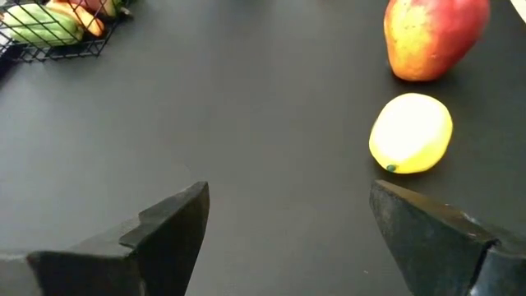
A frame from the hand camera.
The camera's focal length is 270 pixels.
Sideways adjustment for the lemon at pixel 411,134? Report lengths in centimetres.
Roughly 9.3 cm to the right for the lemon at pixel 411,134.
In the wrist camera's image, what's the vertical gap between the red apple at pixel 435,37 and the gripper's pointing direction? Report lengths in centimetres.
About 6.8 cm up.
The red apple at pixel 435,37 sits on which side of the fingers, left or right?
Looks like right.
How much reach is still needed along the approach axis to get level with the lemon at pixel 411,134? Report lengths in centimetres.
8.5 cm from the fingertips.
What distance along the pointing axis separates the jaws from the red apple at pixel 435,37? Report lengths in centimetres.
Estimated 13.2 cm.
